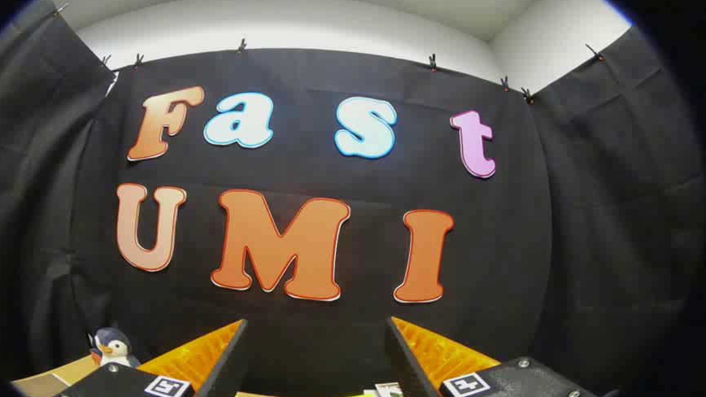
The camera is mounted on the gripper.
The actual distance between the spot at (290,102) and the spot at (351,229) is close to 507 mm.
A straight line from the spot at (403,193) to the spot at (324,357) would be 583 mm long.
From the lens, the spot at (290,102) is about 813 mm away.
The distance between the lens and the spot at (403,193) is 756 mm.
